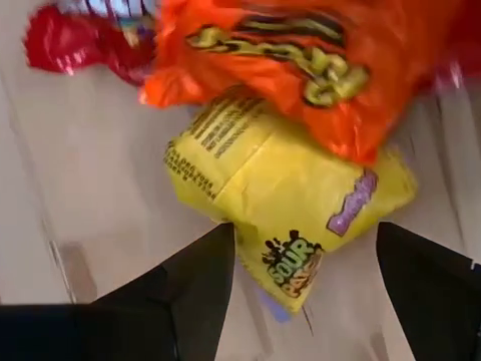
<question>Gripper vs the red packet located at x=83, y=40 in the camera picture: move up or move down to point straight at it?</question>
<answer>up</answer>
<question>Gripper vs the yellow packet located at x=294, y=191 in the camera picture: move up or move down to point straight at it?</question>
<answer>up</answer>
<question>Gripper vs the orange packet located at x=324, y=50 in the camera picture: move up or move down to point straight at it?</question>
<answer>up</answer>
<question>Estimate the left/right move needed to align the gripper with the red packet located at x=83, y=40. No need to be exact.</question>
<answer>left: 8 cm</answer>
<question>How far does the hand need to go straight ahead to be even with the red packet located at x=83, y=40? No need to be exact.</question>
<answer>roughly 3 cm</answer>
